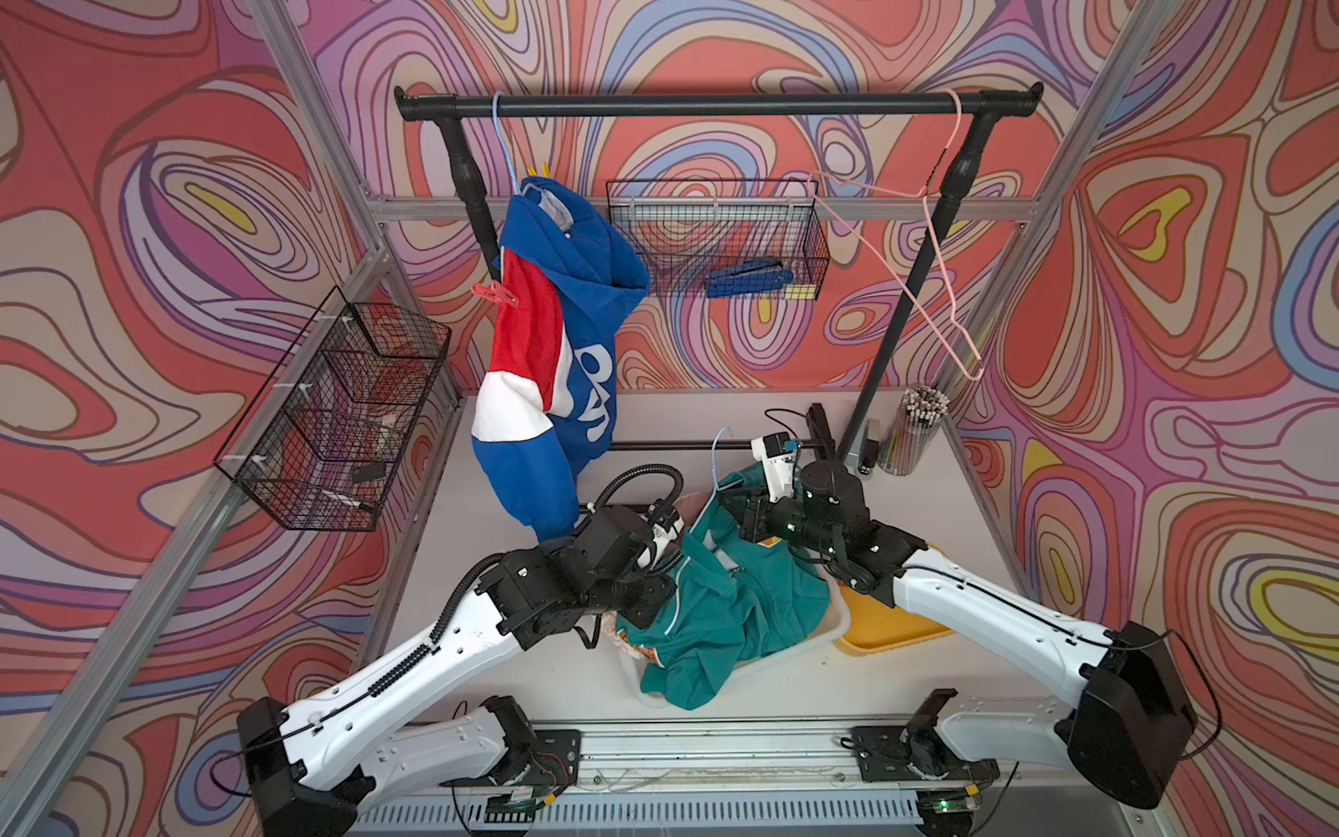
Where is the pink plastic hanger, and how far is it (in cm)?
(889, 220), 96.7 cm
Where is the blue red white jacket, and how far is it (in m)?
(536, 420), 0.574 m
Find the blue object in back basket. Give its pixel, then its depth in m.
(777, 276), 0.881 m
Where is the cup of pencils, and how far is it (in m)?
(923, 409), 0.945 m
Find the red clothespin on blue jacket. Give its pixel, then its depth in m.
(499, 294), 0.539 m
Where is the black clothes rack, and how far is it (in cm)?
(453, 110), 52.4 cm
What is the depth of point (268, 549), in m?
0.714
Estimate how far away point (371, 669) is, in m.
0.433
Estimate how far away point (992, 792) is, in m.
0.719
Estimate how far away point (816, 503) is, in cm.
60.0
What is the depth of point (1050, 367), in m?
0.907
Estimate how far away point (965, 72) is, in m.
0.782
